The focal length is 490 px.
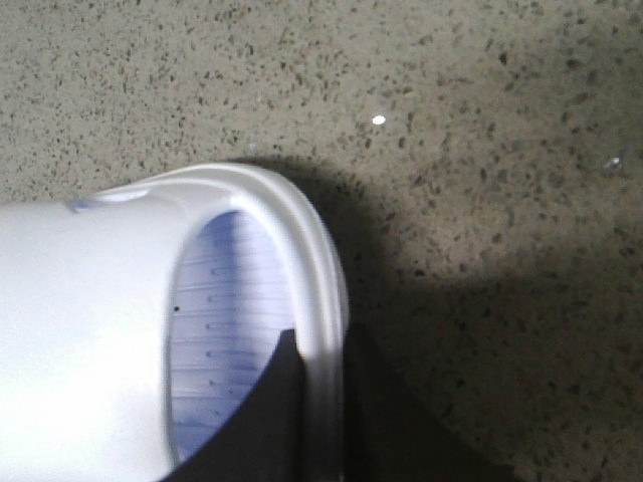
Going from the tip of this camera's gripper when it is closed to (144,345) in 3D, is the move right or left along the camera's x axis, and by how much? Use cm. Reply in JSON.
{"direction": "left", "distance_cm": 4.6}

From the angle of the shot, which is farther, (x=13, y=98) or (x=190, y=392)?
(x=13, y=98)

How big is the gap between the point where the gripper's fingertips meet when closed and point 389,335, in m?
0.029

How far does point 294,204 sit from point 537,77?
0.069 meters

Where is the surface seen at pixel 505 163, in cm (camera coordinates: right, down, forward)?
(4.6, -1.7, 12.7)

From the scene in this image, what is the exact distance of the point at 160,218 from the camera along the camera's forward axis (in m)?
0.137

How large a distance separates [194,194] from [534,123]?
0.093 meters

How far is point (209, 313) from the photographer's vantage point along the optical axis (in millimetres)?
154

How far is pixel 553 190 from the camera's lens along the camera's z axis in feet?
0.398

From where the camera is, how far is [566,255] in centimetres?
11.9

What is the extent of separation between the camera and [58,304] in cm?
13.4

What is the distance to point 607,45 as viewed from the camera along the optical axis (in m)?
0.118

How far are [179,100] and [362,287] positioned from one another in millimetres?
104

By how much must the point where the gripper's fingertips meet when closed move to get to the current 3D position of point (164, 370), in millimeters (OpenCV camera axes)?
(-40, 2, 2)

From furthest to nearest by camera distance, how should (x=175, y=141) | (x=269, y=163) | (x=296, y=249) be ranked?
(x=175, y=141)
(x=269, y=163)
(x=296, y=249)

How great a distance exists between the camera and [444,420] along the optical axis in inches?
5.14

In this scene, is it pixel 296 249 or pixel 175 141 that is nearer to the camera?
pixel 296 249

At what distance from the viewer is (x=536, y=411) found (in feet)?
0.394

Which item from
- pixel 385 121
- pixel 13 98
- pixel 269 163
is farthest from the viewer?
pixel 13 98

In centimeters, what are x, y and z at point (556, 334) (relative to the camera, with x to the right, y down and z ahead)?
(5.5, 2.5, 11.9)

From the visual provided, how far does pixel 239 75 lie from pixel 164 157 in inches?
1.76

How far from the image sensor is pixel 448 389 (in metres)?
0.131

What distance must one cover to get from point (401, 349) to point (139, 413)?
0.229 feet

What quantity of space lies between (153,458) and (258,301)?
48 millimetres

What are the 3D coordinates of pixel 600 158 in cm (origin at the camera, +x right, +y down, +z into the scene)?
(6.5, -1.7, 11.7)

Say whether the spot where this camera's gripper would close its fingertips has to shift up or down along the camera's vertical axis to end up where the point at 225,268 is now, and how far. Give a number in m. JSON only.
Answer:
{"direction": "up", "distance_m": 0.020}
